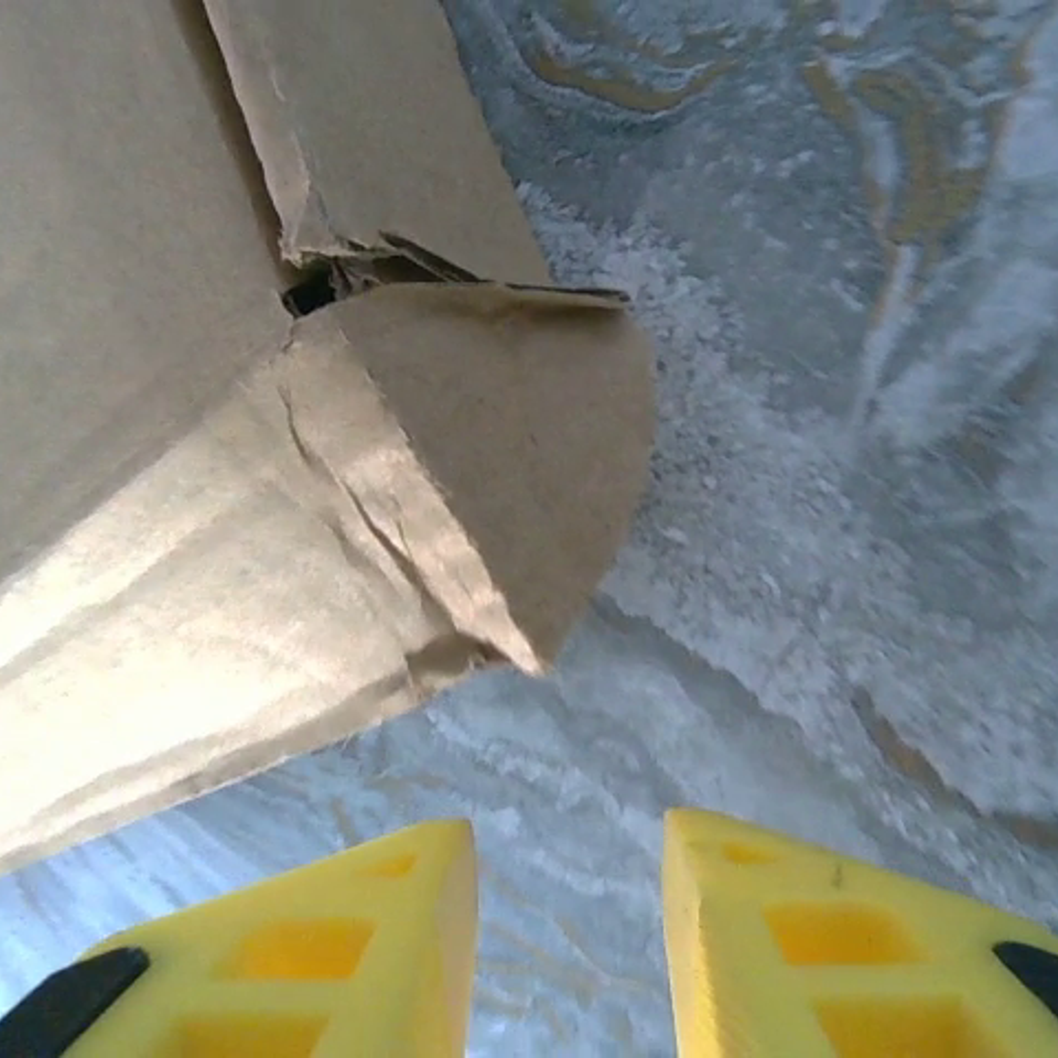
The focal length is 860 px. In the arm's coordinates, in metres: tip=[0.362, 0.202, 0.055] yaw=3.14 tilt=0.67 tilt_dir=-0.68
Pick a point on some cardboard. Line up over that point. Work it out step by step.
Cardboard: pixel (256, 523)
Where the gripper would land: (706, 760)
Offset right in the image ≈ -0.043 m
Offset up in the image ≈ 0.037 m
Image right, in the arm's axes = (cos(yaw), sin(yaw)) = (cos(3.14), sin(3.14)) = (-1.000, 0.002)
Image up, in the arm's axes = (-sin(yaw), cos(yaw)) = (-0.002, -1.000)
Move = offset right * image right + offset up * image up = -0.043 * (-1.000, 0.002) + 0.037 * (-0.002, -1.000) = (0.043, -0.037) m
Goal = tip + move = (0.362, 0.202) + (0.043, -0.037) = (0.405, 0.165) m
Distance to move = sqrt(0.043^2 + (-0.037)^2) = 0.057 m
Lined up already (within 0.02 m)? 0.057 >= 0.02, so no
